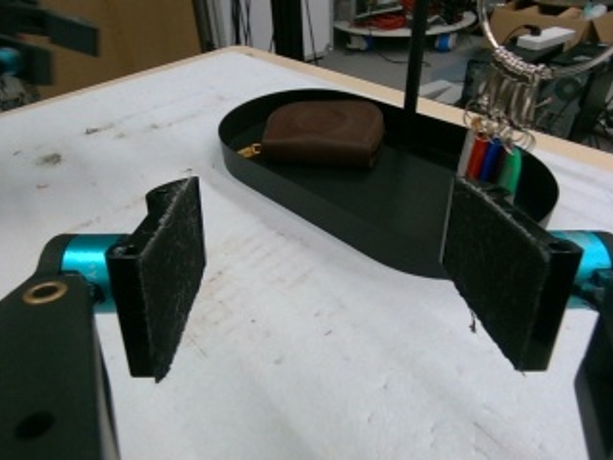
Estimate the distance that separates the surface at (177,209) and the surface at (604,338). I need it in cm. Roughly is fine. Around 8 centimeters.
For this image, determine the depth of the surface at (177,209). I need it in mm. 91 millimeters, roughly.
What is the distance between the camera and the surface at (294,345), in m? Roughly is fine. Around 0.23 meters.
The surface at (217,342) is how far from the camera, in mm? Estimated at 232 millimeters.
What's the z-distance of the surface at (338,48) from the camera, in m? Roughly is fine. The surface at (338,48) sits about 2.81 meters away.
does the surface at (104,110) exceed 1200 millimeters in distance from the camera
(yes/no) No
